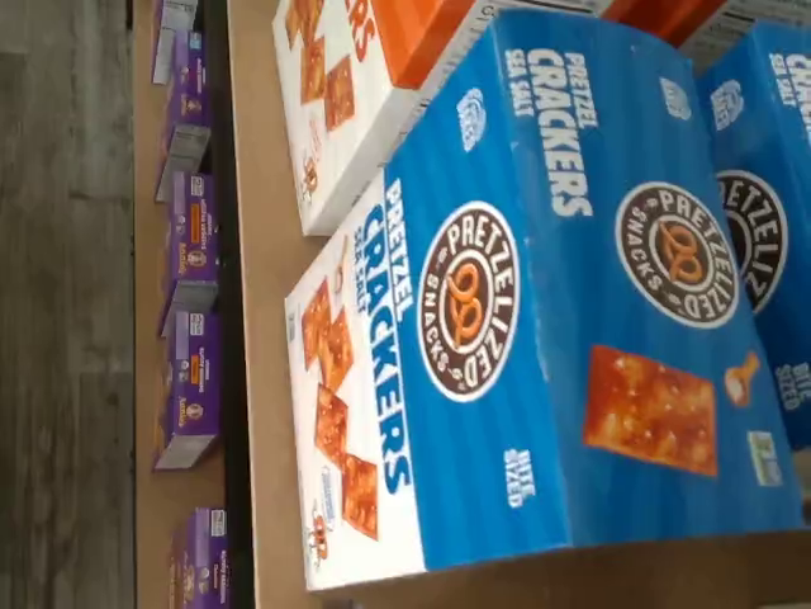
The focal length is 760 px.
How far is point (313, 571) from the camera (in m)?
0.335
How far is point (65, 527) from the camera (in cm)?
96.3
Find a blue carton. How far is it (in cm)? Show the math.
Location: (530, 371)
Edge pixels: (487, 30), (555, 548)
Size in pixels = sqrt((555 - 487)**2 + (548 - 30)**2) = 522 px
Physical size ~ 13.9 cm
Distance from the camera = focal length * physical size / size in pixels = 760 * 13.9 / 522 = 20.2 cm
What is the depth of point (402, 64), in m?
0.290
